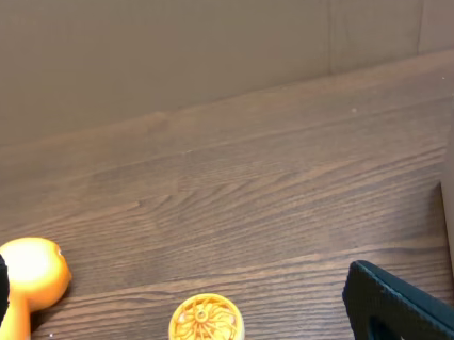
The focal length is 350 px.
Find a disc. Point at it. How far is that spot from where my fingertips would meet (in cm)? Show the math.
Where the fingertips would meet: at (176, 271), depth ≈ 9.5 cm
Disc: at (206, 320), depth ≈ 23.5 cm
Ahead = object depth - fingertip depth = 23.5 - 9.5 = 14.0 cm
Right of the fingertips ≈ 1.9 cm
Down from the fingertips ≈ 8.3 cm
Straight-line distance = √(ahead² + right² + down²) = √(14.0² + 1.9² + 8.3²) = 16.4 cm
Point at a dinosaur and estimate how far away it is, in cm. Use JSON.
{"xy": [29, 276], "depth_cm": 27.6}
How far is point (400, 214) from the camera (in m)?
0.304
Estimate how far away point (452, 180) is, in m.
0.274
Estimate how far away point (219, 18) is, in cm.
53.8
